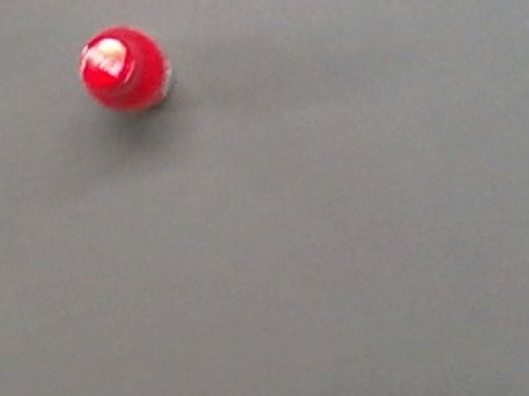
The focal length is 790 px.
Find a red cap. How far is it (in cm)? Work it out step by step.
Position in the image: (121, 70)
Endpoints: (125, 25), (125, 113)
Apparent size = 113 − 25 = 88 px
Actual size ≈ 5.3 cm
Distance = focal length × actual size ÷ apparent size = 790 × 5.3 ÷ 88 = 47.6 cm
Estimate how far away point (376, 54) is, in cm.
58.0
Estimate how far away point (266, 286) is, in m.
0.606
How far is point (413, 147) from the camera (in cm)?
58.7
